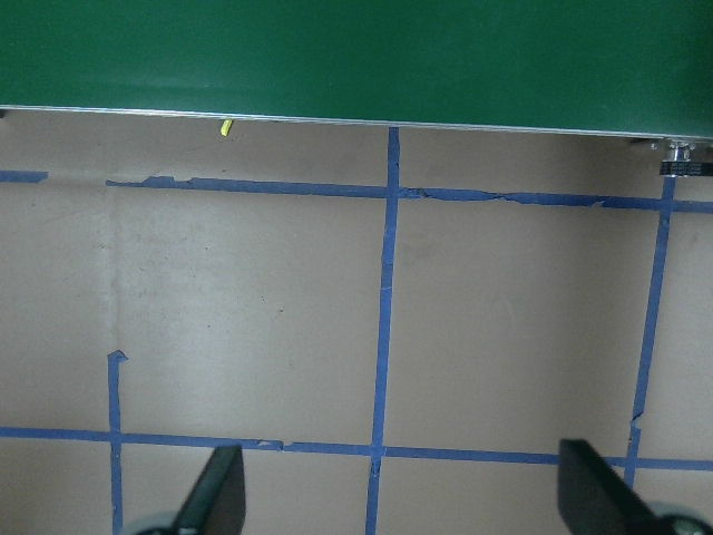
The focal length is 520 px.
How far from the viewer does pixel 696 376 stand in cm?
47.5

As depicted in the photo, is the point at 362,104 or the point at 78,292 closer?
the point at 362,104

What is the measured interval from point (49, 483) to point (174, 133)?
358 mm

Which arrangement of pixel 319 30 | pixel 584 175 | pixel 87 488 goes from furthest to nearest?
pixel 87 488
pixel 584 175
pixel 319 30

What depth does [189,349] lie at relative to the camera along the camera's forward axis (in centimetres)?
47.6

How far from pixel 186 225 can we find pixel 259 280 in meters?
0.080

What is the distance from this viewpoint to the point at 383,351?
47.4 centimetres

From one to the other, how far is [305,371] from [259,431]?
0.245 ft

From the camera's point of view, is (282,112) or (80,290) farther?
(80,290)

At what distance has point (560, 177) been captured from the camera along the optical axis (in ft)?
1.478

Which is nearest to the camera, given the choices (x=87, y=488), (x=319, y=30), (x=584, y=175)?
(x=319, y=30)

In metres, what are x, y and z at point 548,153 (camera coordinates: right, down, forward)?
(0.163, -0.099, 0.448)

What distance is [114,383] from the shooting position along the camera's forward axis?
482mm

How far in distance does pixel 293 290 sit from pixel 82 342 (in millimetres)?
202

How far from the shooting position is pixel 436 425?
48.4cm

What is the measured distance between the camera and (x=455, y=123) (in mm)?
370

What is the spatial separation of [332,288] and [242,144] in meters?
0.149

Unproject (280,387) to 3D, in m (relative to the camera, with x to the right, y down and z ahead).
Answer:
(-0.075, 0.112, 0.480)

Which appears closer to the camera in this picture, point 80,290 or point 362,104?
point 362,104

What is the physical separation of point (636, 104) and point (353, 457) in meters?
0.381

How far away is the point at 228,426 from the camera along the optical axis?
1.596ft

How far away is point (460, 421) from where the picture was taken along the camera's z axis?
0.483 m

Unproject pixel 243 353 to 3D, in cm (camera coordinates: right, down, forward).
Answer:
(-10.9, 8.1, 47.6)
